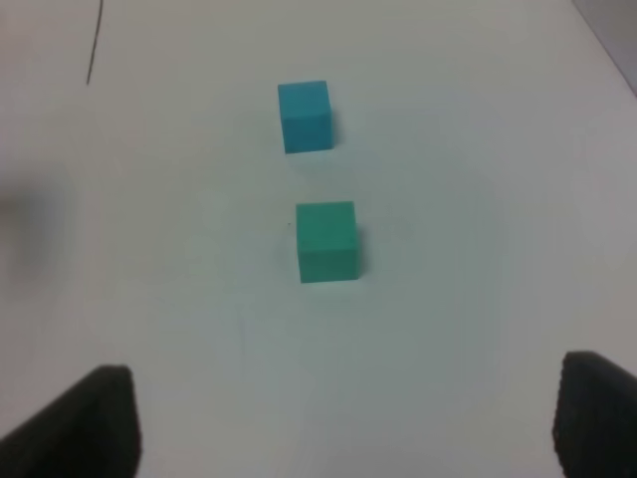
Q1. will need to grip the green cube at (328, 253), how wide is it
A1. Roughly 4.0cm.

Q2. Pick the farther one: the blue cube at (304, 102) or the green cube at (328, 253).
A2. The blue cube sits farther back.

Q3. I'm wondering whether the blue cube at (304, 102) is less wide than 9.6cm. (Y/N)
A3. Y

